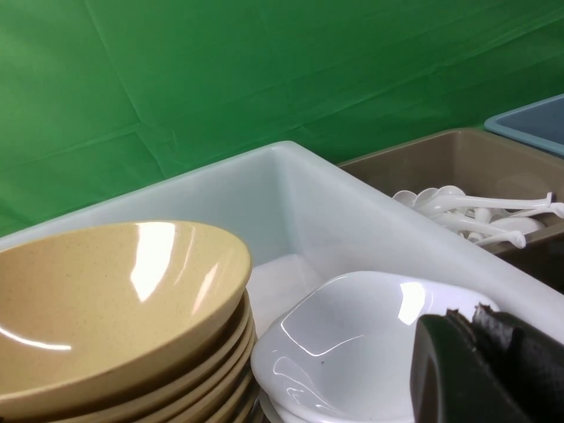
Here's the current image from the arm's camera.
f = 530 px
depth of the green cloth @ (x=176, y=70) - 625 millimeters
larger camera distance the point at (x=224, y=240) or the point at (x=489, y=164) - the point at (x=489, y=164)
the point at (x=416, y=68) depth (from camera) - 711 millimeters
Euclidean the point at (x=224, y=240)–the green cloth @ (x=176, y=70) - 331 millimeters
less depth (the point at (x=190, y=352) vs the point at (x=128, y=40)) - the point at (x=190, y=352)
